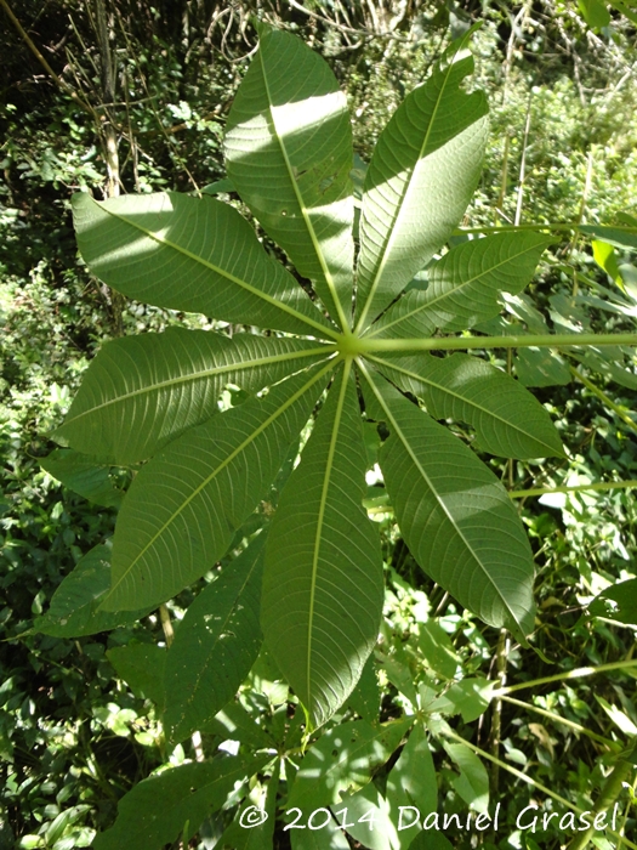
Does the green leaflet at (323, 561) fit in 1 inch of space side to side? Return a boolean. False
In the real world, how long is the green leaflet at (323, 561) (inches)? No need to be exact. 8 inches
